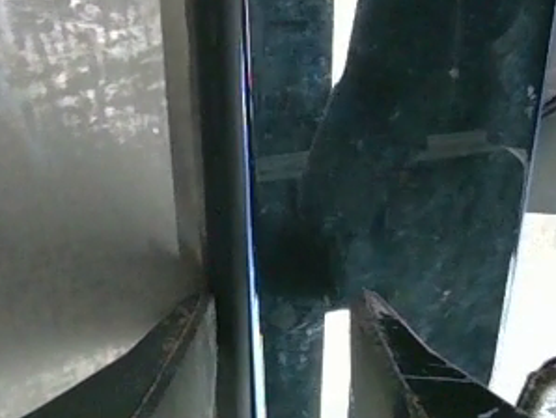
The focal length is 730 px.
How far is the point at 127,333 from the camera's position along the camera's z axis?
0.142m

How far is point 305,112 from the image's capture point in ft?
0.428

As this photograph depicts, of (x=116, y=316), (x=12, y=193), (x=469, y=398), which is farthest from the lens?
(x=116, y=316)

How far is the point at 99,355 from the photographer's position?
0.458 ft

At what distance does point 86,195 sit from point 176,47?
0.097ft

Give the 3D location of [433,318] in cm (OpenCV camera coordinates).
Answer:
(3.7, 2.6, 17.1)

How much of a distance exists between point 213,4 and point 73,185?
0.038 m

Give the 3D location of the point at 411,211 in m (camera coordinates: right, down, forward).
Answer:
(0.028, 0.001, 0.154)

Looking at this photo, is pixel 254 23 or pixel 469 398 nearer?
pixel 469 398

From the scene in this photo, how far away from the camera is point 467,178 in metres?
0.157

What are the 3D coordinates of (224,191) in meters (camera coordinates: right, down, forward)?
(-0.010, -0.003, 0.133)

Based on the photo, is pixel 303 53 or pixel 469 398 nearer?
pixel 469 398

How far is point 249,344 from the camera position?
0.489 feet

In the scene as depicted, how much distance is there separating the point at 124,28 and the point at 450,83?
64mm

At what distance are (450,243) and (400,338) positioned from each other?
0.181 ft

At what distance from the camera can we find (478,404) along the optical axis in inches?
3.44

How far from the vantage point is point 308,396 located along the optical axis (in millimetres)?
164

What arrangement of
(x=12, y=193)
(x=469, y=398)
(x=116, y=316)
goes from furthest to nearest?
(x=116, y=316)
(x=12, y=193)
(x=469, y=398)

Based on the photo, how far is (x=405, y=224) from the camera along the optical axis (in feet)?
0.507

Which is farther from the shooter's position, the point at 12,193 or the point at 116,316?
the point at 116,316

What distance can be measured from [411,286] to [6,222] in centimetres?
8.8

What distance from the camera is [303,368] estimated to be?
0.524 feet
